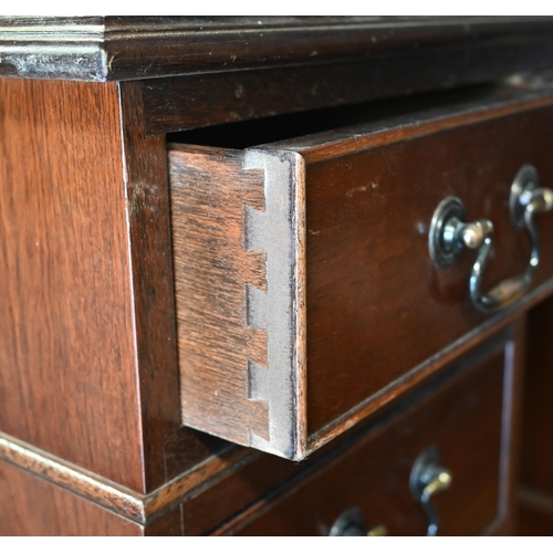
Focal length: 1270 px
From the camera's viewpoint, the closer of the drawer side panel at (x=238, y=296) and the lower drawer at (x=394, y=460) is the drawer side panel.
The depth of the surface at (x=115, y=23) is 0.392 metres.
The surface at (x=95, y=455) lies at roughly 0.450 metres from the camera.
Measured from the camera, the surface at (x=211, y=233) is 0.416 metres away.
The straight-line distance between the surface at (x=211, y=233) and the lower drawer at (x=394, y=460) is 0.187 metres.
